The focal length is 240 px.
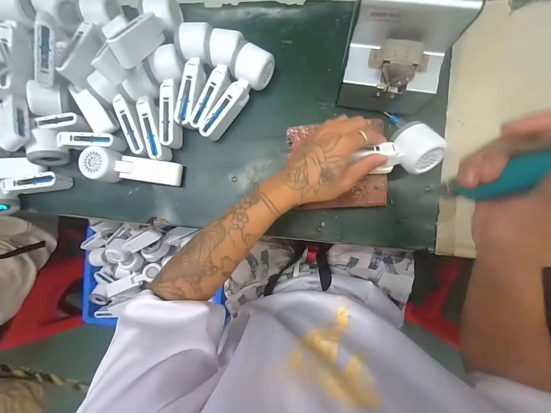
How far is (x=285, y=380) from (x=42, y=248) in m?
0.970

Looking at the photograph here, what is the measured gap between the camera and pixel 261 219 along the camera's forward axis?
0.302 meters

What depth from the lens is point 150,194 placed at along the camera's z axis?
0.443 meters

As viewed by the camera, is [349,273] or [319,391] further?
[349,273]

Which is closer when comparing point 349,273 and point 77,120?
point 77,120

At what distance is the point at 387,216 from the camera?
1.299 ft

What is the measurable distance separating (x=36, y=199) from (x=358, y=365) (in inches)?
24.65

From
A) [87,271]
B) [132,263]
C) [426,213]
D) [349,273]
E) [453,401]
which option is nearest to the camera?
[453,401]

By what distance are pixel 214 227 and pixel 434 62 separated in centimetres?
35.9

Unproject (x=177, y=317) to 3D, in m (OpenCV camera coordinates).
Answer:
(-0.108, 0.122, 0.265)

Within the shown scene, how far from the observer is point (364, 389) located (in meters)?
0.252

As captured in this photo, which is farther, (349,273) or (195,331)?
(349,273)

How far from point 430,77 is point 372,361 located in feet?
1.211

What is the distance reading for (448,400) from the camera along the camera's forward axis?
0.247 m

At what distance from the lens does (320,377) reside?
253mm

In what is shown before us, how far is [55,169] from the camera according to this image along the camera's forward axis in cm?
47.9

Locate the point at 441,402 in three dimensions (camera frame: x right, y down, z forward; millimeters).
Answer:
(168, 198, 243)

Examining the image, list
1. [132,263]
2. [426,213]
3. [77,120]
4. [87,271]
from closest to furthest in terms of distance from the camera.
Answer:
[426,213], [77,120], [132,263], [87,271]

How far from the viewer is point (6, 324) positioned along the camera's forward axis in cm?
74.2

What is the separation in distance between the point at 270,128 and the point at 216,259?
24.8cm

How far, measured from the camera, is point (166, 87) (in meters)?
0.401

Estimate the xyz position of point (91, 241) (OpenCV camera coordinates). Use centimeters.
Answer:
(-59.2, 11.2, 77.9)

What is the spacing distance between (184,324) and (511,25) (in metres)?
0.638
